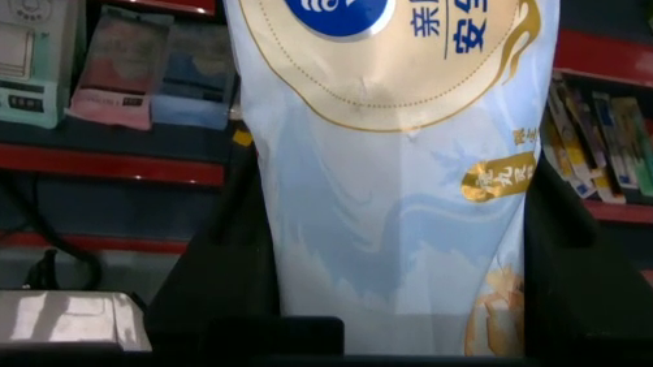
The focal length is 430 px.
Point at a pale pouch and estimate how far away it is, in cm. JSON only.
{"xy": [125, 55], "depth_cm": 69.8}
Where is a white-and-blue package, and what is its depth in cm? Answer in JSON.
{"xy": [191, 100], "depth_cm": 68.6}
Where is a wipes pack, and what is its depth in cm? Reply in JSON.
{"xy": [7, 24], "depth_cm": 60.9}
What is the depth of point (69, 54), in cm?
64.9
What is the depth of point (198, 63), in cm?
71.6
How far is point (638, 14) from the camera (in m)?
0.43
